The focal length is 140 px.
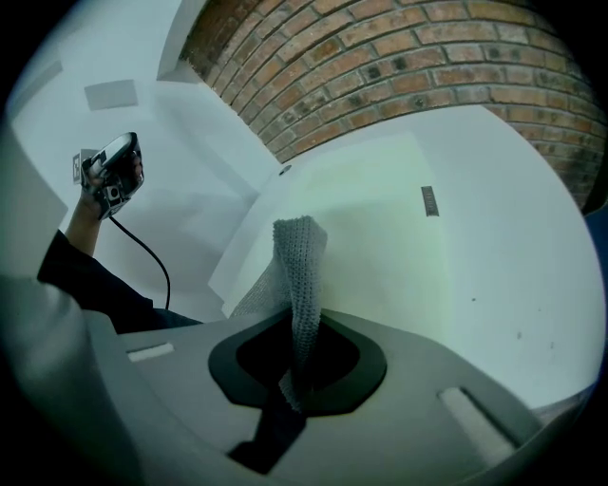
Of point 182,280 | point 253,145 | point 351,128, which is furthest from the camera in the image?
point 253,145

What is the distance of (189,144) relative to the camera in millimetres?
404

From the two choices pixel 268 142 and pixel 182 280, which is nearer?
pixel 182 280

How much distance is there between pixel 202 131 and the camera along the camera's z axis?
413 mm

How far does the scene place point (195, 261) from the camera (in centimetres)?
49.9

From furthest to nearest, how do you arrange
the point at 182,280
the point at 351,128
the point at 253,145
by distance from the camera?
the point at 253,145
the point at 182,280
the point at 351,128

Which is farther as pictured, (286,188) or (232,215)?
(232,215)

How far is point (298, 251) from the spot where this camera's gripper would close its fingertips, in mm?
56

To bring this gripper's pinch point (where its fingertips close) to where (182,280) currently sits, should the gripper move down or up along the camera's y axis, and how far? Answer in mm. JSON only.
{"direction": "down", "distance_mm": 119}

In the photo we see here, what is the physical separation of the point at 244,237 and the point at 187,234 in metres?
0.26

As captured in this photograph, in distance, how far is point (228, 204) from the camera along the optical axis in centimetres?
54.0

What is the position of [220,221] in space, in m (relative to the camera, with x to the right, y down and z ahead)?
(-0.340, -0.071, 0.533)

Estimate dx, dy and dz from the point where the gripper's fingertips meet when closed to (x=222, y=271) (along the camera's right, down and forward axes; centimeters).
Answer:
(-25.9, 5.1, 31.7)

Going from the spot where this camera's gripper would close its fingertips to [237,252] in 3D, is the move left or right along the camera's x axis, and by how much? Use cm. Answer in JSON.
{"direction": "left", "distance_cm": 20.1}

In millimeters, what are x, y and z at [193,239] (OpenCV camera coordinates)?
(-440, 3, 484)

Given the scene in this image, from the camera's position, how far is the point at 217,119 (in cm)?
43.0

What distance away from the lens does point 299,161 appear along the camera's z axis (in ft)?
1.74

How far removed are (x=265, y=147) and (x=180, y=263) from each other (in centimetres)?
63.1

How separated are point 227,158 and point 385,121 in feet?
1.96

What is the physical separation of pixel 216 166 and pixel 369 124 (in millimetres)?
584

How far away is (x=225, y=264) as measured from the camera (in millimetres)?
433

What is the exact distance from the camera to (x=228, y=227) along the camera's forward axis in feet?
1.82

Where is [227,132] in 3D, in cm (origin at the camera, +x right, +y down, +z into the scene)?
(-32.1, -44.7, 47.4)

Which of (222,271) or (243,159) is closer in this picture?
(222,271)

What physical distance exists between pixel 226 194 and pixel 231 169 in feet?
0.35

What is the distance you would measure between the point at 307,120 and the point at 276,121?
5.10 inches

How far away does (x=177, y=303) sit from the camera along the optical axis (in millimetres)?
460
